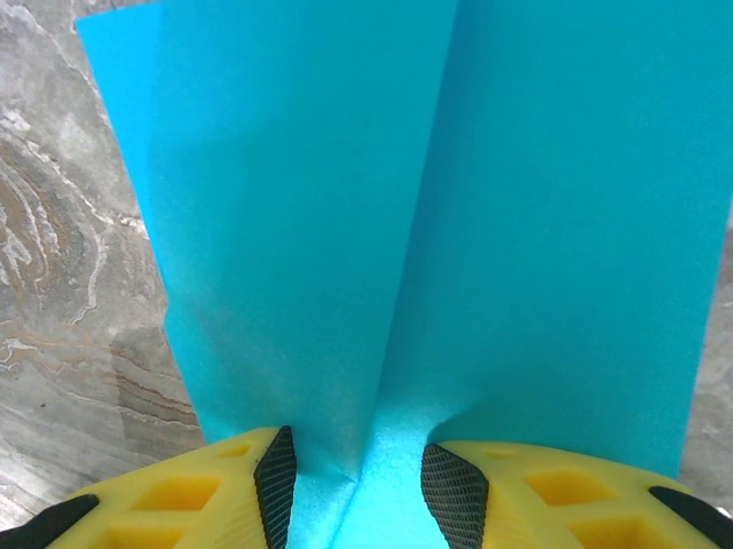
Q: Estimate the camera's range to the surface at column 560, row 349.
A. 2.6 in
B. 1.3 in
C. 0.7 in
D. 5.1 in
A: A
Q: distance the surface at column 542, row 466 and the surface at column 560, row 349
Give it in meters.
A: 0.020 m
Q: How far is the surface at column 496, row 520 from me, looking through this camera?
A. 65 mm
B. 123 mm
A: A
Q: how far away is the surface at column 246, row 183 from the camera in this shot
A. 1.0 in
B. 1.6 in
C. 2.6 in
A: C
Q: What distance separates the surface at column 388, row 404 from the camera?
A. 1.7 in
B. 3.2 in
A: B
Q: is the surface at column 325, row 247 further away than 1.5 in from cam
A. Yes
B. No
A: A
